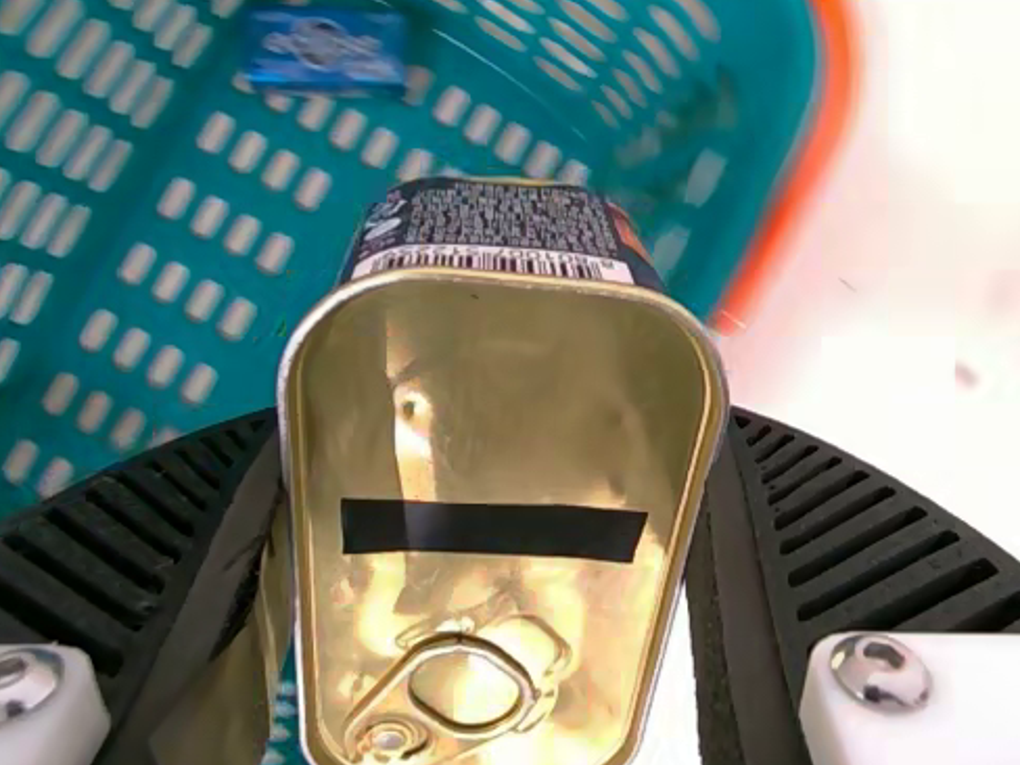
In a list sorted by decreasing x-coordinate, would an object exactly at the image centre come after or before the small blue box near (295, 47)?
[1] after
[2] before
2
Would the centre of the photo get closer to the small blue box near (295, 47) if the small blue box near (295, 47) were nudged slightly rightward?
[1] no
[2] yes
2
